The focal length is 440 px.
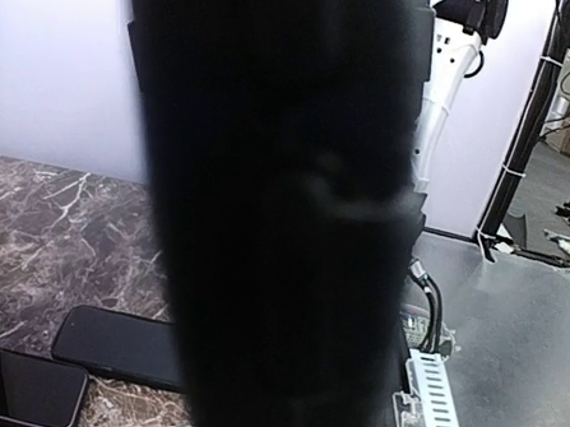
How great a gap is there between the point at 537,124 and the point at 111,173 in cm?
75.5

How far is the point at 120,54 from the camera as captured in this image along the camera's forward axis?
672 mm

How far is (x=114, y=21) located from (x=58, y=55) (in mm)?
127

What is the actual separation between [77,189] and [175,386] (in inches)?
15.94

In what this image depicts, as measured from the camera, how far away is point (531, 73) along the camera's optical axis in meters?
0.621

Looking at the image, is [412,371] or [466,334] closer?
[412,371]

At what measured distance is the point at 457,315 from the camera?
0.537 m

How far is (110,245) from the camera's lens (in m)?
0.516

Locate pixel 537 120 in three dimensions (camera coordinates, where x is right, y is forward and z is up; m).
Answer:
(0.421, 0.640, 0.160)

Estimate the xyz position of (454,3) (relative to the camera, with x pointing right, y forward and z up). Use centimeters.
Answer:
(18.5, 41.8, 23.1)

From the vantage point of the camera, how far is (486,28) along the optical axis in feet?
1.362

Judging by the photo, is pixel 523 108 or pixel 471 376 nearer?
pixel 471 376

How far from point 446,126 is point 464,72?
0.818 ft

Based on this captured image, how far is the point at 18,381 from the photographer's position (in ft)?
0.957

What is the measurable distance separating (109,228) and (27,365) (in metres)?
0.260

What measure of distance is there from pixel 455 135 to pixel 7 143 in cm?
84.1

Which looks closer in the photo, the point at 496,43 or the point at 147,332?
the point at 147,332

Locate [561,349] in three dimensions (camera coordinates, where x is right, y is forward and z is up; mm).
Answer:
(392, 512, -185)

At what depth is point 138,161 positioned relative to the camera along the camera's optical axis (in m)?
0.751

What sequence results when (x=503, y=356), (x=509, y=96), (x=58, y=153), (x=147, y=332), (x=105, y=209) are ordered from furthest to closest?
(x=58, y=153)
(x=509, y=96)
(x=105, y=209)
(x=503, y=356)
(x=147, y=332)

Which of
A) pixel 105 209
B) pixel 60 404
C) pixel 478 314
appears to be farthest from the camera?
pixel 105 209

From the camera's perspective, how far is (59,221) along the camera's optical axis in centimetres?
53.6

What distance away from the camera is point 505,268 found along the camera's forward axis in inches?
27.37
